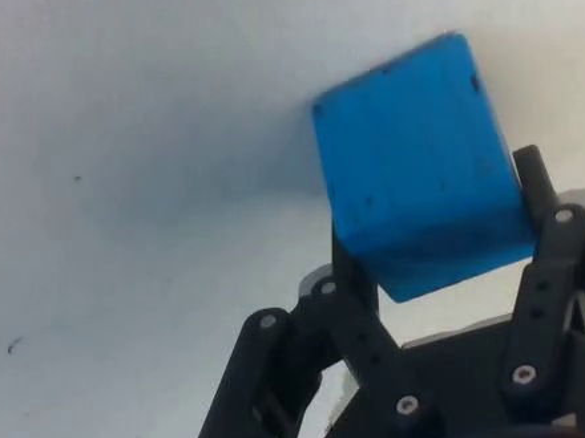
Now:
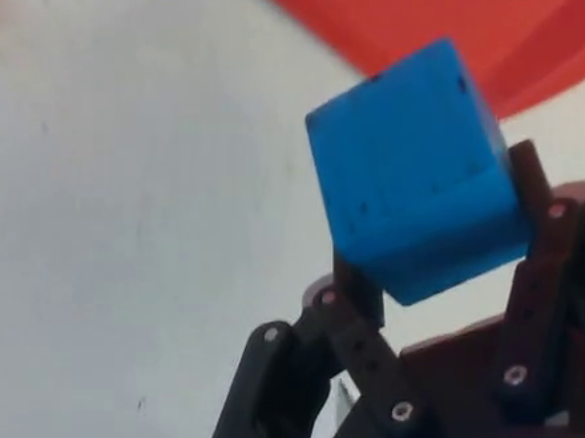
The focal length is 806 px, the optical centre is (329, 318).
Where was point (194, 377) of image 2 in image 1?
[113, 313]
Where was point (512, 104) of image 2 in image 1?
out of view
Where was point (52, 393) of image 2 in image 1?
out of view
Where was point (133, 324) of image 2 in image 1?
out of view
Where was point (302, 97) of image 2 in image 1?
out of view
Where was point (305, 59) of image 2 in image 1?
out of view
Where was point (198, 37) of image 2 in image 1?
out of view
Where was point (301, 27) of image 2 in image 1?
out of view
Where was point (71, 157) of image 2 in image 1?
out of view
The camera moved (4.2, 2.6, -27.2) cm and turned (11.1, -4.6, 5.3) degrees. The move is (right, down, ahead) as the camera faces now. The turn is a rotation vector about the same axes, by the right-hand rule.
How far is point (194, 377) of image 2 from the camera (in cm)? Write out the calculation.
Match in image 1: (113, 313)
Lens distortion: small
With the camera's turn undone = (113, 313) rotated by (-11.1, 4.6, -5.3) degrees = (185, 487)
Disparity in y = 487 - 377 = 110 px
Pixels from centre = 487 - 318 = 169 px
Depth = (focal length * move down - pixels from centre * move ahead) / disparity = (806 * 2.6 - 169 * (-27.2)) / 110 = (2095.6 - (-4596.8)) / 110 = 6692.4 / 110 = 60.8 cm
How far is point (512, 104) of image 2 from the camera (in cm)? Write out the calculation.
Match in image 1: out of view, so can't triangulate
Estimated depth ≈ 45.8 cm
